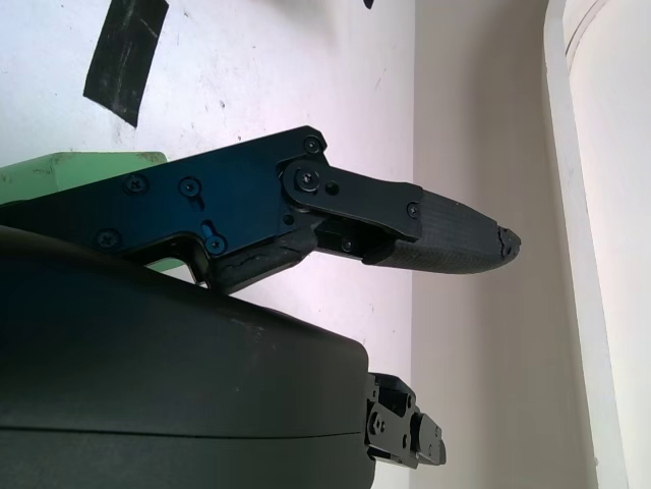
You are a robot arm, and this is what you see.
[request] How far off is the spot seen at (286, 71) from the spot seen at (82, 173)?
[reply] roughly 26.8 centimetres
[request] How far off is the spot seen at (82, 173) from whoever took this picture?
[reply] roughly 13.2 centimetres
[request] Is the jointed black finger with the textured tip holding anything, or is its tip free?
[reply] Its tip is free and not holding anything.
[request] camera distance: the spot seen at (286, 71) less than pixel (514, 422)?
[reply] yep
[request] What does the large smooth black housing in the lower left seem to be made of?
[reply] It seems to be made of black plastic.
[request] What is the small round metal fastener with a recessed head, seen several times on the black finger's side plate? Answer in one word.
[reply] Screw
